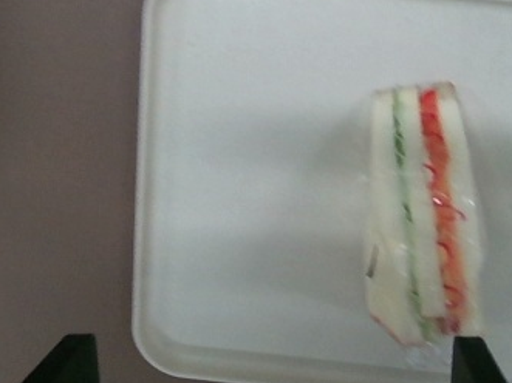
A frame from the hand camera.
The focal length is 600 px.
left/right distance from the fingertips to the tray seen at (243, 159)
Left 3.6 cm
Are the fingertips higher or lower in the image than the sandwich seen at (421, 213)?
Lower
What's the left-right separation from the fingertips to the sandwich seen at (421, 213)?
Right 6.4 cm
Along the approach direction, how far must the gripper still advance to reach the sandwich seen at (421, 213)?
About 15.4 cm
